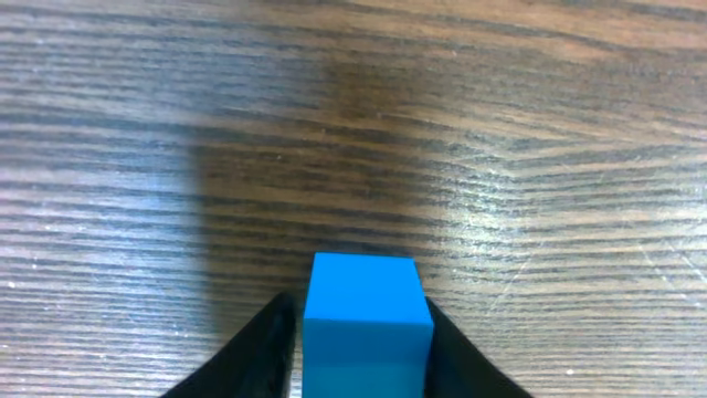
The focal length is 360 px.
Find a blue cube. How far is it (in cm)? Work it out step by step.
Pixel: (369, 326)
Edge pixels: (304, 325), (432, 327)
Size in pixels = sqrt((432 - 304)^2 + (327 - 325)^2) = 128 px
Actual size ≈ 2.5 cm
Distance = focal length * actual size / size in pixels = 360 * 2.5 / 128 = 7.0 cm
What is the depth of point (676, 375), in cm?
11.2
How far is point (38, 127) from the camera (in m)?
0.082
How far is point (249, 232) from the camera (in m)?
0.092
